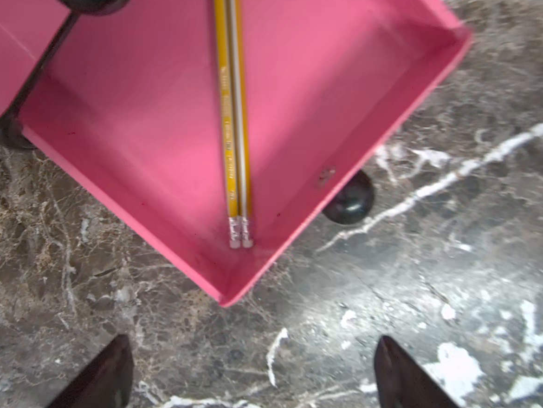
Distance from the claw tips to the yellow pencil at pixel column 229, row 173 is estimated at 102 mm.
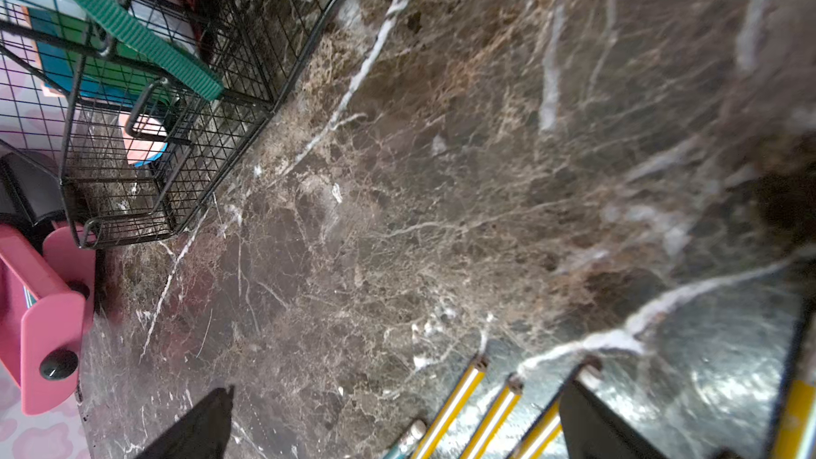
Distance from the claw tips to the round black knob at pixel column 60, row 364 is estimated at 448 mm.
